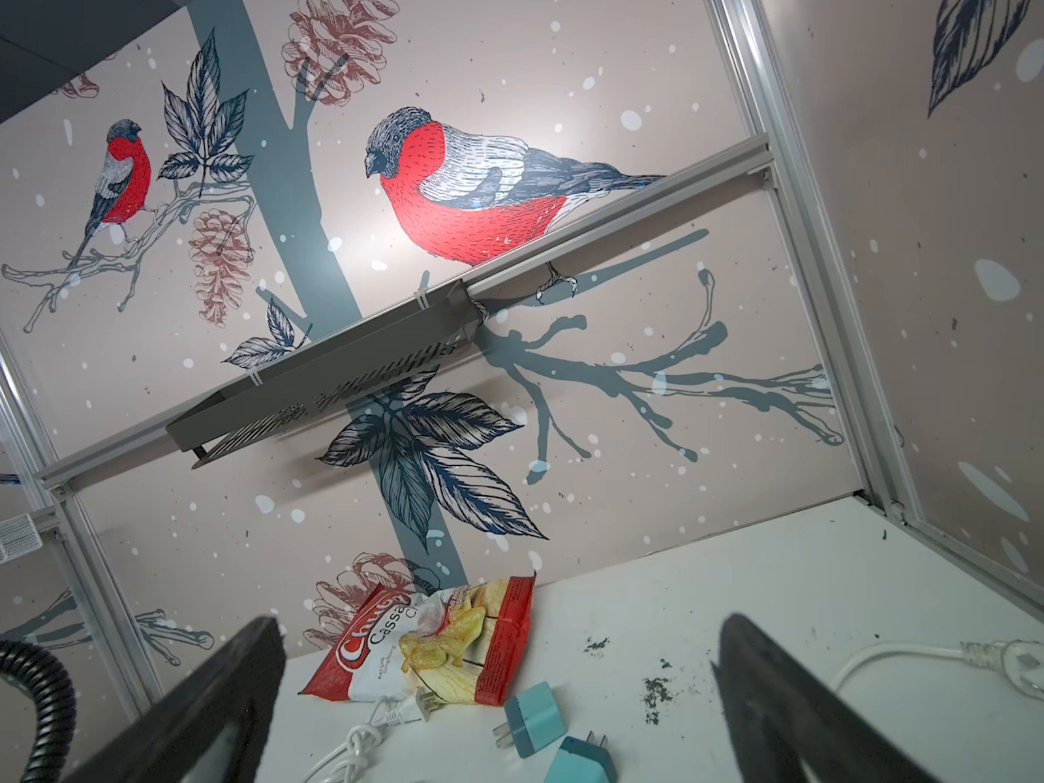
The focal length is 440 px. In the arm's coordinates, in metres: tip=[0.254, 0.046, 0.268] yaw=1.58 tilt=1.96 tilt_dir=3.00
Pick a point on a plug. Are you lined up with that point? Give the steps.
Plug: pixel (534, 724)
Spot straight below the gripper: below the picture
Gap right in the picture ≈ -0.050 m
Gap up in the picture ≈ 0.272 m
Picture right, in the arm's axes = (cos(yaw), sin(yaw)) = (cos(1.58), sin(1.58)) = (-0.009, 1.000)
Picture up, in the arm's axes = (-sin(yaw), cos(yaw)) = (-1.000, -0.009)
Move = gap right × picture right + gap up × picture up = -0.050 × (-0.009, 1.000) + 0.272 × (-1.000, -0.009) = (-0.272, -0.052) m
New position = tip + move = (0.254, 0.046) + (-0.272, -0.052) = (-0.018, -0.006) m
Length of the move = √((-0.272)² + (-0.052)²) = 0.277 m
Lined up (within 0.02 m)? 0.277 ≥ 0.02, so no
